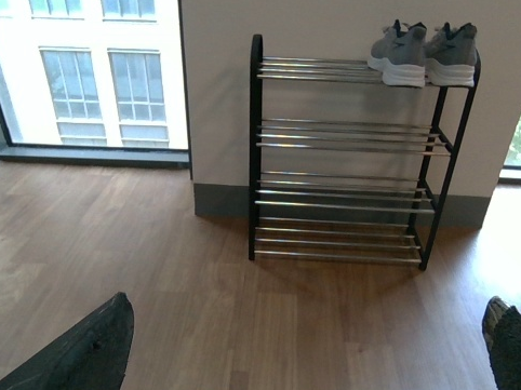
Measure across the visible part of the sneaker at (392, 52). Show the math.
Physical size ~ 10.3 cm
Edge pixels: (371, 52), (423, 54)
Size in the image = sqrt((423 - 371)**2 + (54 - 52)**2) = 52 px
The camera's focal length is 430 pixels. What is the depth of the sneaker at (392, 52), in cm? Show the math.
Distance from the camera = focal length * physical size / size in the image = 430 * 10.3 / 52 = 85.2 cm
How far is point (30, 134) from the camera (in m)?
1.83
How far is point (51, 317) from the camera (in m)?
0.94
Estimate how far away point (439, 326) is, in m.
0.91
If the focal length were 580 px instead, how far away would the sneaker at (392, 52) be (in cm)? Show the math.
Distance from the camera = focal length * physical size / size in the image = 580 * 10.3 / 52 = 114.9 cm
